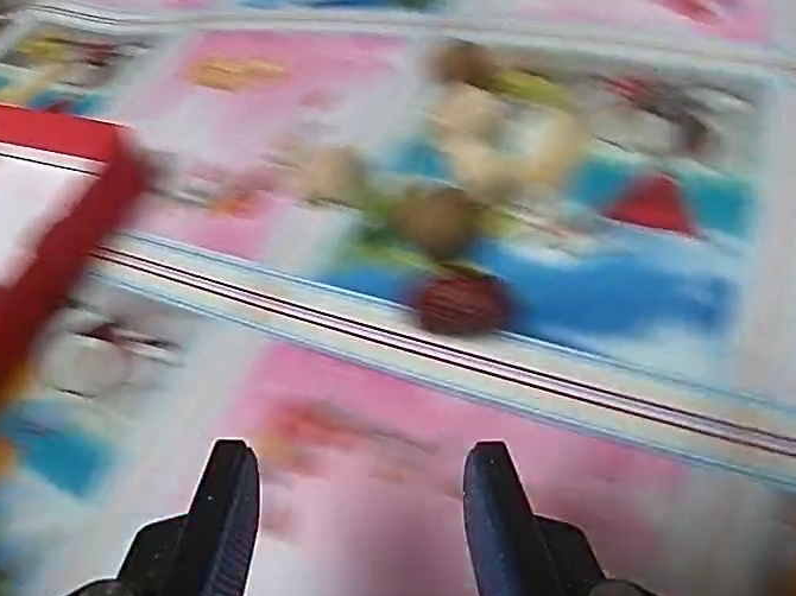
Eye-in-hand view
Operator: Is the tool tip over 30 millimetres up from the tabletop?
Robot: Yes
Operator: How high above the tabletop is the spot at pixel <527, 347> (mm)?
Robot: 0 millimetres
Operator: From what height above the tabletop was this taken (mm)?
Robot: 161 millimetres
